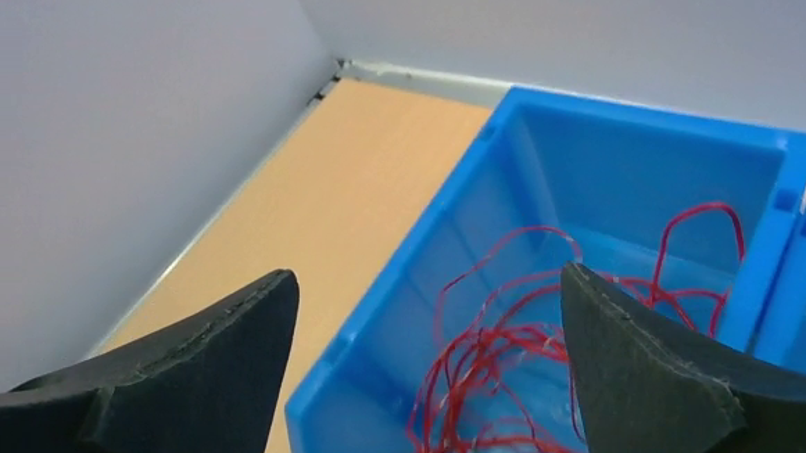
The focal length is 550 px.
The blue bin at (602, 171), left of the hand or right of it?
right
how far is the blue bin at (602, 171) in front of gripper along the direction its pointing
13.7 cm
